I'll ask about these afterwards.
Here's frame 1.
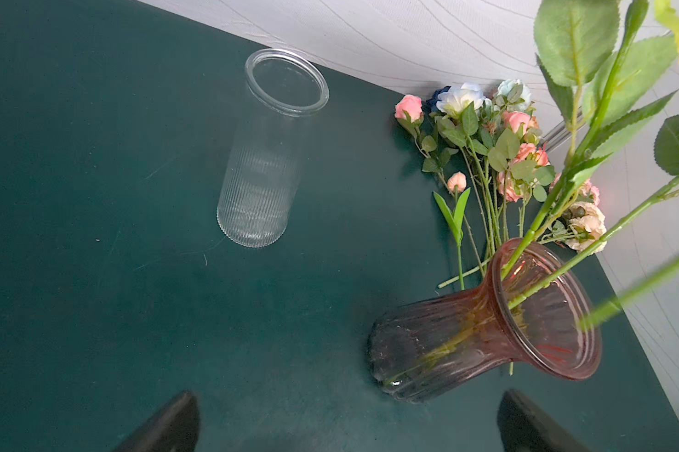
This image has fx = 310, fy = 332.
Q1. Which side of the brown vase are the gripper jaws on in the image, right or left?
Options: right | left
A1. left

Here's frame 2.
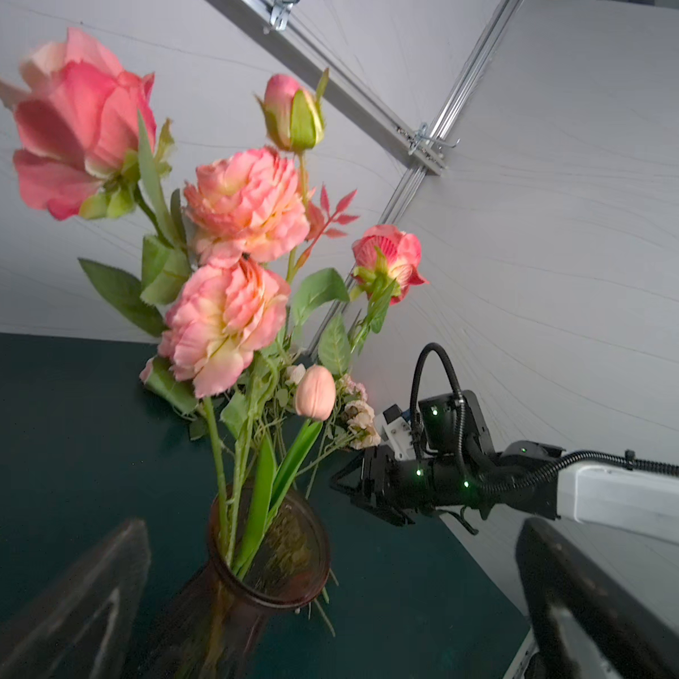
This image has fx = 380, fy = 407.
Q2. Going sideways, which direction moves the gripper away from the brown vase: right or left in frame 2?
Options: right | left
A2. right

